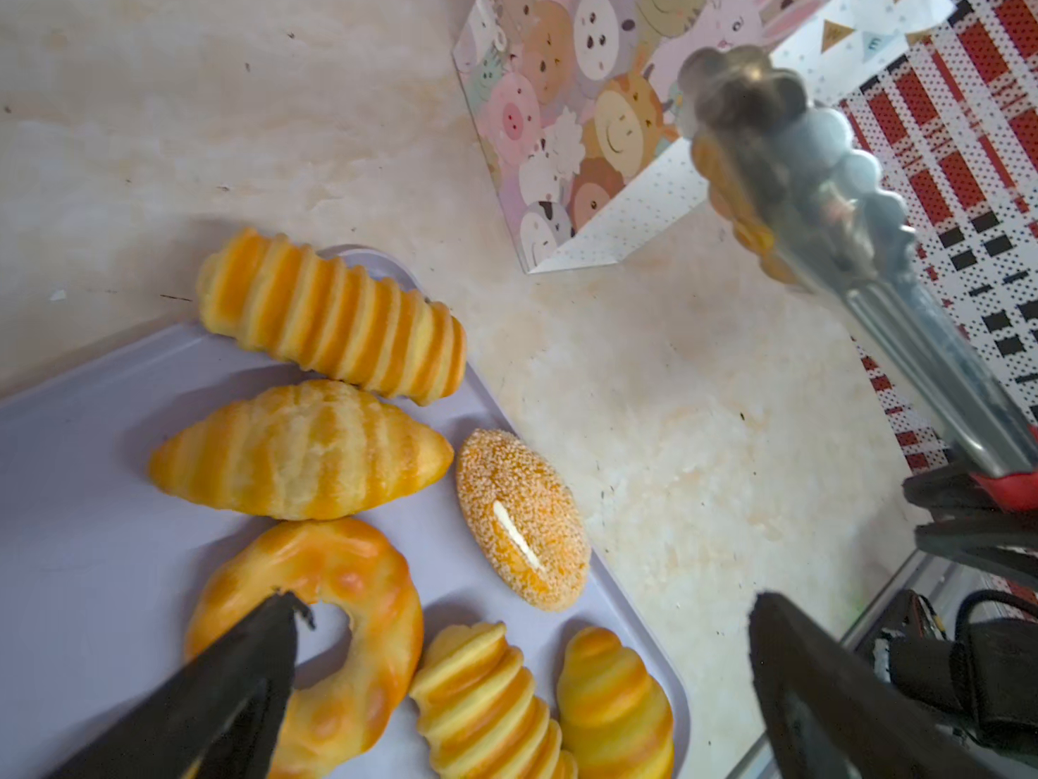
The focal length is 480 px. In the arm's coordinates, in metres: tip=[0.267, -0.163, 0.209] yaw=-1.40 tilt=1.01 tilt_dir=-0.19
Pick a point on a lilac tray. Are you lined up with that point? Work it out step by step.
Lilac tray: pixel (22, 569)
Spot straight below the gripper: (341, 608)
Offset right in the picture ≈ -0.127 m
Offset up in the picture ≈ 0.015 m
Picture right, in the arm's axes = (cos(yaw), sin(yaw)) = (cos(-1.40), sin(-1.40)) = (0.170, -0.985)
Picture up, in the arm's axes = (-sin(yaw), cos(yaw)) = (0.985, 0.170)
Move = offset right × picture right + offset up × picture up = -0.127 × (0.170, -0.985) + 0.015 × (0.985, 0.170) = (-0.007, 0.128) m
Goal = tip + move = (0.267, -0.163) + (-0.007, 0.128) = (0.260, -0.035) m
Distance to move = √((-0.007)² + 0.128²) = 0.128 m
Lined up (within 0.02 m)? 0.128 ≥ 0.02, so no
